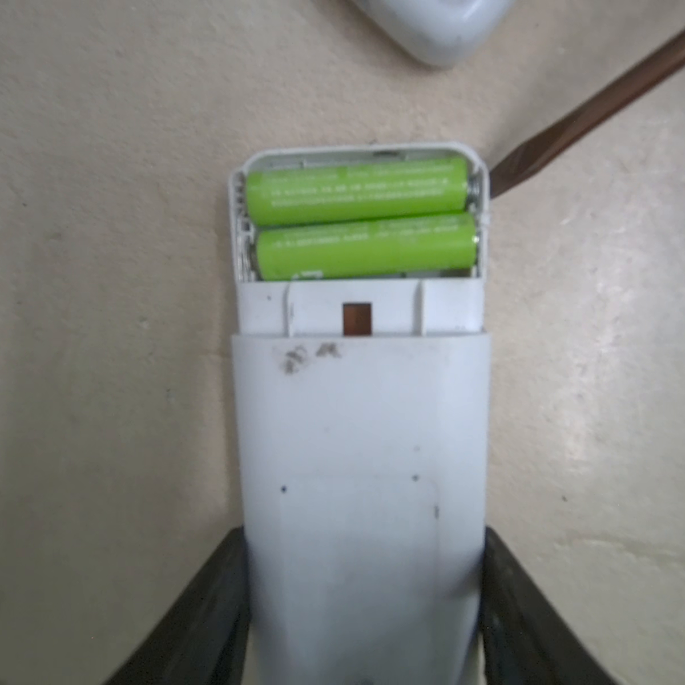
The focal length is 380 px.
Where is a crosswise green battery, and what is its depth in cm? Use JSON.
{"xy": [424, 186], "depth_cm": 7.3}
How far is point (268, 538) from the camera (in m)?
0.080
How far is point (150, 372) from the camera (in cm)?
9.8
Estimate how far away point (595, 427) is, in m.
0.090
